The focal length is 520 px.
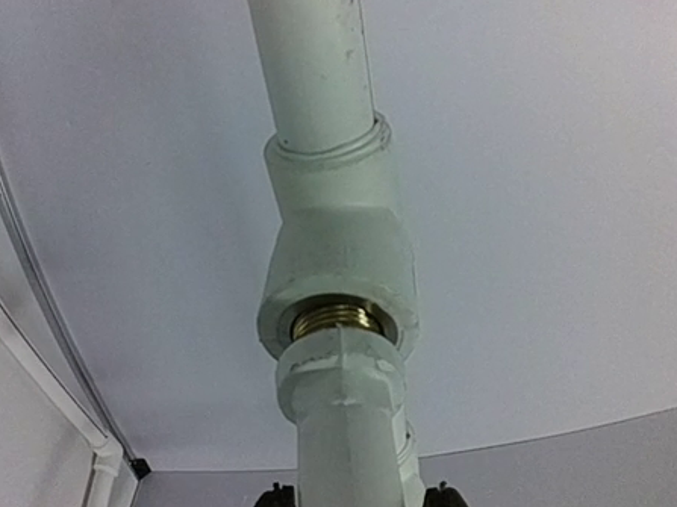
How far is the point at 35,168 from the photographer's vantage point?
513 millimetres

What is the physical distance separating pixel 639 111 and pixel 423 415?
472mm

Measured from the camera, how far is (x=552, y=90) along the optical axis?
1.558 feet

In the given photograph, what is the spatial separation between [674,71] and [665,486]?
54.2cm

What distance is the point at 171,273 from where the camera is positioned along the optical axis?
1.886 feet

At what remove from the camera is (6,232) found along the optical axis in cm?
50.3

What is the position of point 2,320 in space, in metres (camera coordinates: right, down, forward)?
(-0.358, 0.071, 0.475)

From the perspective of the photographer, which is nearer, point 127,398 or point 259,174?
point 259,174

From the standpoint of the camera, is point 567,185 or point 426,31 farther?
point 567,185

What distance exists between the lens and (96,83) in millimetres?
472

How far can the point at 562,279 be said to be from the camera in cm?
57.7

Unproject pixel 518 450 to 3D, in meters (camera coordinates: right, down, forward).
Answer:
(0.267, 0.294, 0.709)

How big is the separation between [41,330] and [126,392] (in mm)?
166

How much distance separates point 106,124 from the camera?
493mm

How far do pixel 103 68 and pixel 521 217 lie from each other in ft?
1.521

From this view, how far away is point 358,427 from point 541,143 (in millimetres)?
479

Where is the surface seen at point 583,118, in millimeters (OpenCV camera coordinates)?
(253, -140, 488)

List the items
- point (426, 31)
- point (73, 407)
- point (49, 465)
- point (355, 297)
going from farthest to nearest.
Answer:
1. point (73, 407)
2. point (49, 465)
3. point (426, 31)
4. point (355, 297)

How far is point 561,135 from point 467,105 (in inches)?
4.22

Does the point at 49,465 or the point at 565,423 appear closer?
the point at 49,465

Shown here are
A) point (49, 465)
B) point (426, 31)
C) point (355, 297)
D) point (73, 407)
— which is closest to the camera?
point (355, 297)

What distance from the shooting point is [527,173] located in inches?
20.36

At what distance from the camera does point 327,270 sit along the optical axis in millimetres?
122
